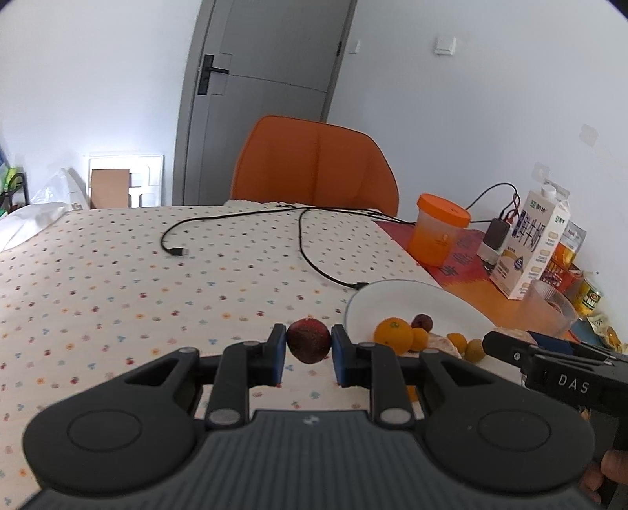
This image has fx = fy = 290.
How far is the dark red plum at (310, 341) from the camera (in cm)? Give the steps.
True size ≈ 2.4 cm
Edge pixels: (299, 319), (320, 361)
Apparent size = sqrt((320 - 299)^2 + (361 - 319)^2) = 47 px
Depth = focal length * true size / apparent size = 290 * 2.4 / 47 = 14.8 cm
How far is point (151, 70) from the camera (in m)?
1.13
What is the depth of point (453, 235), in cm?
46.4
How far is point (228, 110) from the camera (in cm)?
142.9
